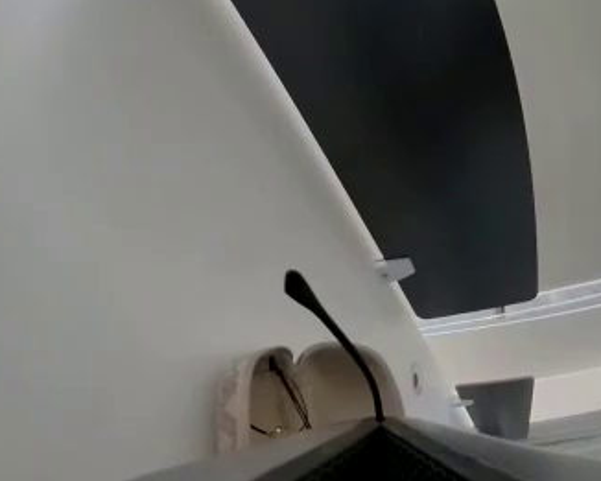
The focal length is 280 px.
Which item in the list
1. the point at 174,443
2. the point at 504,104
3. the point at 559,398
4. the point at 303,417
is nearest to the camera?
the point at 174,443

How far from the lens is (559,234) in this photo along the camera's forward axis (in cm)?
47.4

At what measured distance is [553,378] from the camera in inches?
35.83

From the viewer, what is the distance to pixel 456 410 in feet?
2.263

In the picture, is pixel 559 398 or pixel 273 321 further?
pixel 559 398

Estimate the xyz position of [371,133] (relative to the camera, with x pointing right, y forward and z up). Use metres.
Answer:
(0.078, 0.316, 0.128)

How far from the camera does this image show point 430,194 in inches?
13.13

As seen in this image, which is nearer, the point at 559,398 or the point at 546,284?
the point at 546,284

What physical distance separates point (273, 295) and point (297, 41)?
264 millimetres

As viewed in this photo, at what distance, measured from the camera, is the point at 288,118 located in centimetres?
34.3

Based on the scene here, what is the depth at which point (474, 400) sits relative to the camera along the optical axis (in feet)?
2.215

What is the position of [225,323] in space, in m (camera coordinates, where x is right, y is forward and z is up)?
(-0.058, 0.210, -0.061)

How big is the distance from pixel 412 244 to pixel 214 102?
30.9cm

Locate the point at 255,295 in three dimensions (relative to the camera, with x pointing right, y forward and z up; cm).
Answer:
(-3.9, 24.0, -4.6)

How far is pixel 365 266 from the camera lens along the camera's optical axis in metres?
0.415

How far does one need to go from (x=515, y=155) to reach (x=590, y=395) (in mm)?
1505

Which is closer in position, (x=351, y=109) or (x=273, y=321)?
(x=273, y=321)

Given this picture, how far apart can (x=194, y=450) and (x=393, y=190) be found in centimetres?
34.1

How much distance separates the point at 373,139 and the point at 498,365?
1.185 meters

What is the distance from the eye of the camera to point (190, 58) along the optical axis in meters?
0.242

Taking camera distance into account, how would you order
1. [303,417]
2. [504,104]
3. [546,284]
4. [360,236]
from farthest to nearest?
[546,284] → [360,236] → [504,104] → [303,417]

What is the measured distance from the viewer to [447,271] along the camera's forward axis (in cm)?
40.2

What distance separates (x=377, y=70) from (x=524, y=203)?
0.245 metres
